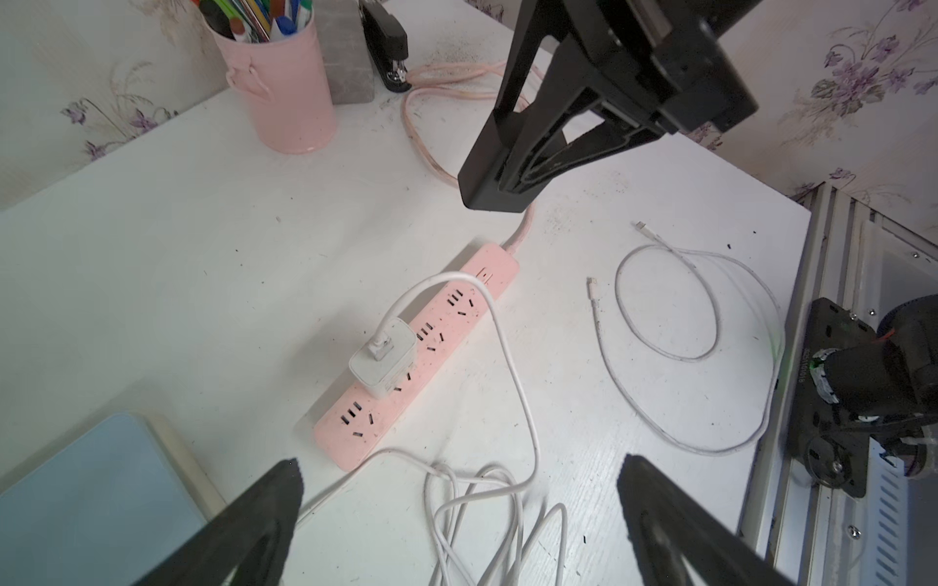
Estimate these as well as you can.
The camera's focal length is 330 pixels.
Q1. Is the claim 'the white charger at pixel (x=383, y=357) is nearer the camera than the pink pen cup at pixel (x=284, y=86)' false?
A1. no

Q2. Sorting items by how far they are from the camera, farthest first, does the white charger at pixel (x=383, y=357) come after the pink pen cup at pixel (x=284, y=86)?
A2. yes

